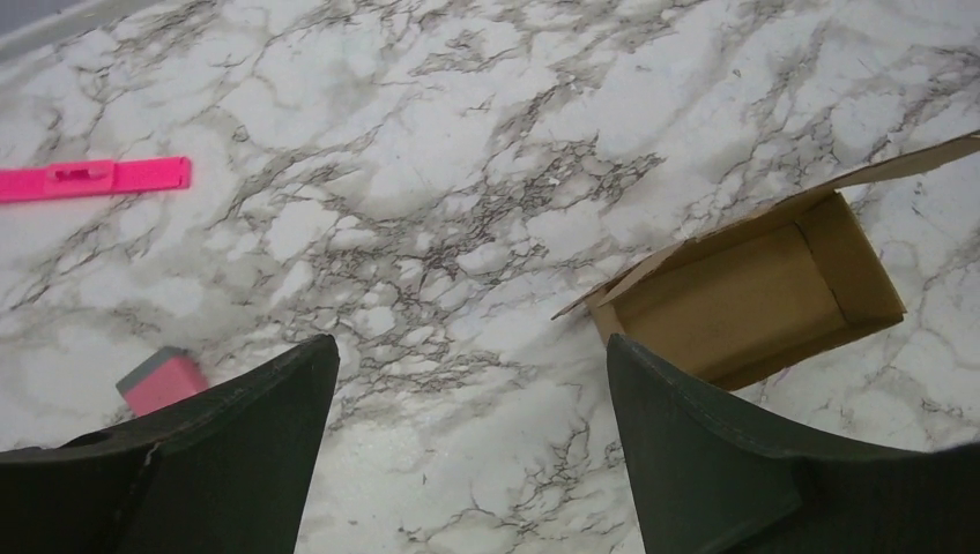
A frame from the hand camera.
(1) Quick check: is the hand left or right of the pink eraser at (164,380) in the frame?
Solution: right
(2) Which way, right or left, should the box at (770,289) be shifted to be centred horizontally in the image?
Solution: left
(3) Would going 49 mm forward take the gripper's fingertips beyond the pink eraser? True or false?
Solution: false
(4) If the pink eraser is your reference, is the box at (770,289) up or down in this image?
Solution: up
